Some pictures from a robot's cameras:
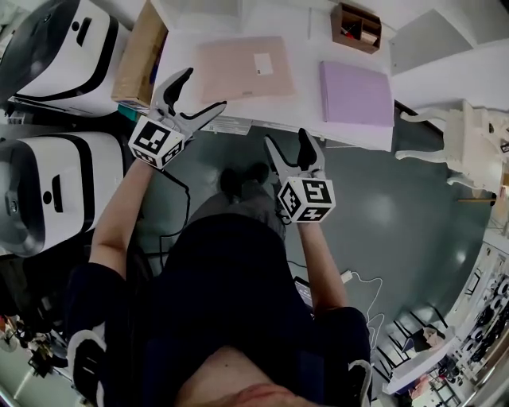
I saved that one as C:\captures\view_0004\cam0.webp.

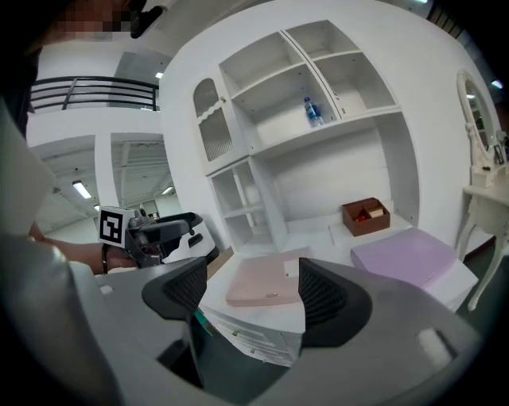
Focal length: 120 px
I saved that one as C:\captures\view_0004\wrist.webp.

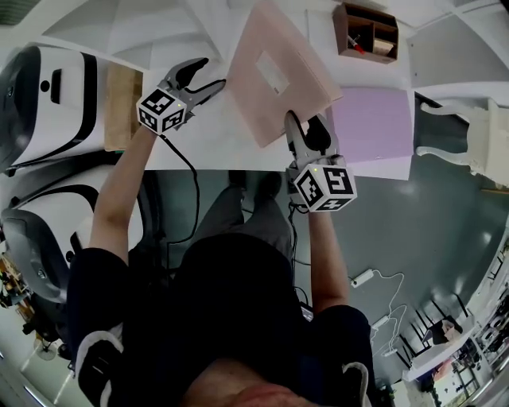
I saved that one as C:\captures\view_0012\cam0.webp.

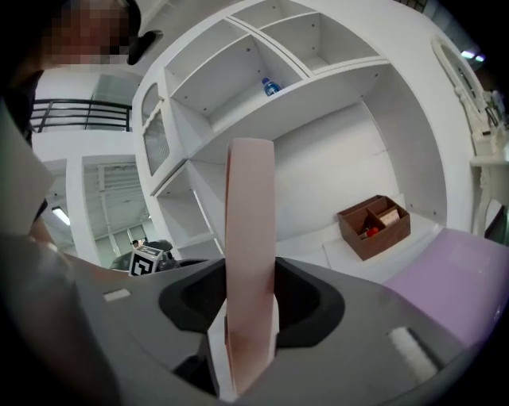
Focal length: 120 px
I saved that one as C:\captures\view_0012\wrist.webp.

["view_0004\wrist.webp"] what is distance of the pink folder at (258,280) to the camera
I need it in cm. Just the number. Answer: 37.7
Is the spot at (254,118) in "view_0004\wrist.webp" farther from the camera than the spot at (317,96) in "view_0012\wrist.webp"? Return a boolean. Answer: True
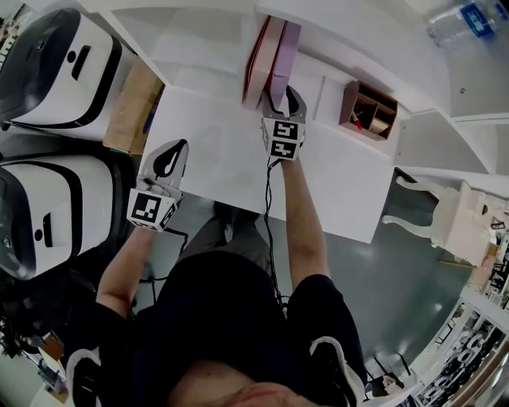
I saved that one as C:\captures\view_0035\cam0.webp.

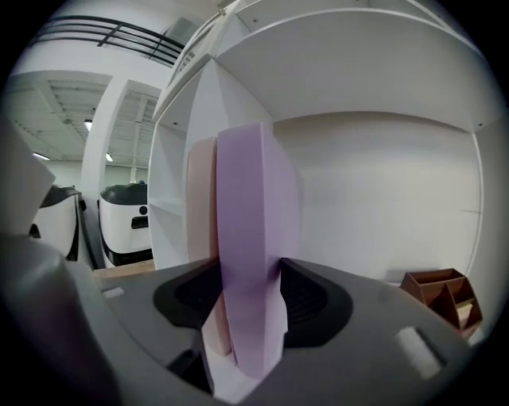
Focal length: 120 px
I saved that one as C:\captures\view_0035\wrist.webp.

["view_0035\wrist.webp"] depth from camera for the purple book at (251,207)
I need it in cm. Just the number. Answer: 8.2
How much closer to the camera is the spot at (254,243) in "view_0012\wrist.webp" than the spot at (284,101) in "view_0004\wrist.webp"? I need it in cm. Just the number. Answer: 50.5
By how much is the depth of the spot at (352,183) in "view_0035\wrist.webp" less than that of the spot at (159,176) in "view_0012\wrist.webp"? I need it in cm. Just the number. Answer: 13.8
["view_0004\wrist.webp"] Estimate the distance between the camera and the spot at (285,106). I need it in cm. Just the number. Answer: 60.5
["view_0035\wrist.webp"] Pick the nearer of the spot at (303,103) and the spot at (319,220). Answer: spot at (303,103)
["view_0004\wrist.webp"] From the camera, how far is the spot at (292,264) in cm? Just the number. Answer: 40.4
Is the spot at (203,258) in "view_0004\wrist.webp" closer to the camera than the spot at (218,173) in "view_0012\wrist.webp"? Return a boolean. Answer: True
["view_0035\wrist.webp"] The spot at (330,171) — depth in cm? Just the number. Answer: 28.6
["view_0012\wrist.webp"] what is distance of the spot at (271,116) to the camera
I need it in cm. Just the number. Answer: 30.0
